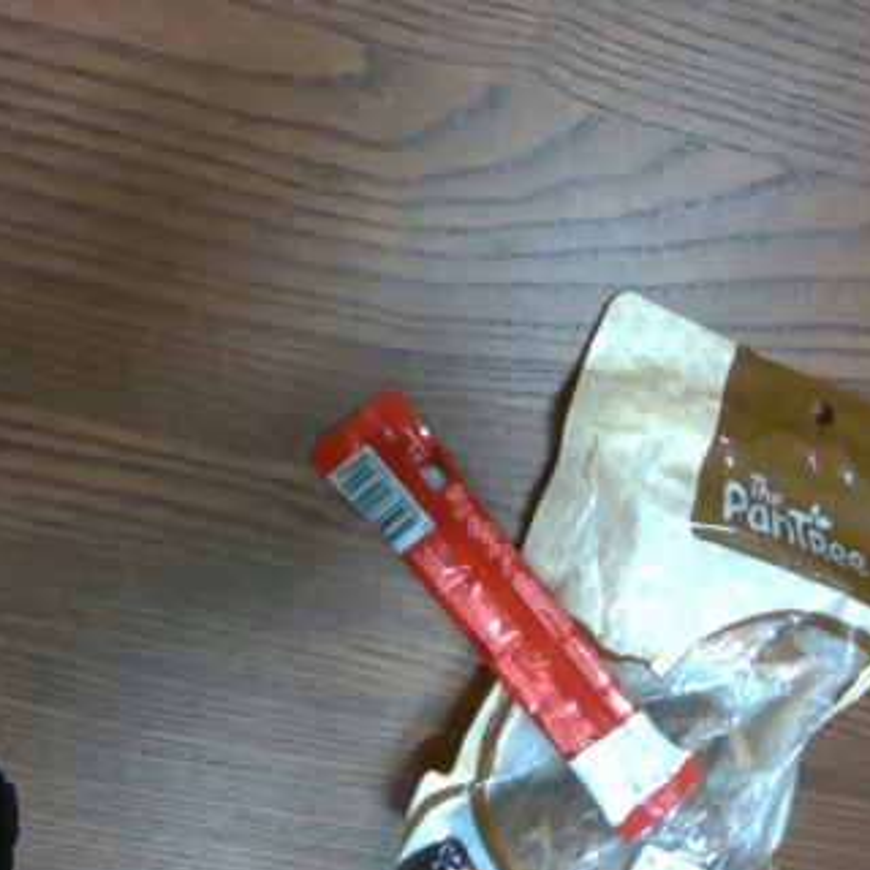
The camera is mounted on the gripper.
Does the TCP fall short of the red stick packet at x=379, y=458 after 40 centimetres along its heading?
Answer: No
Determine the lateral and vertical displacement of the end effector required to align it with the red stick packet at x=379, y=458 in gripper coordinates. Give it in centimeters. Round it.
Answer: 3 left / 4 down
